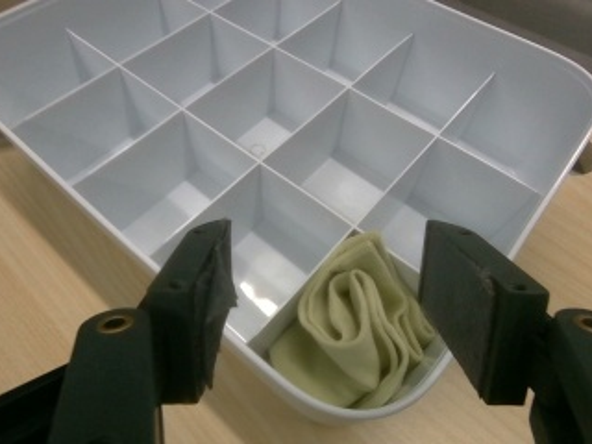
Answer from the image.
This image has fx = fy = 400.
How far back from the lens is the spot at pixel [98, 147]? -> 10.7 in
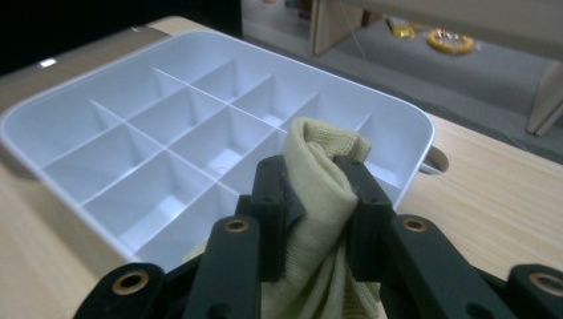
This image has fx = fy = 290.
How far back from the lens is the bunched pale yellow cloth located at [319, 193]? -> 3.2 in
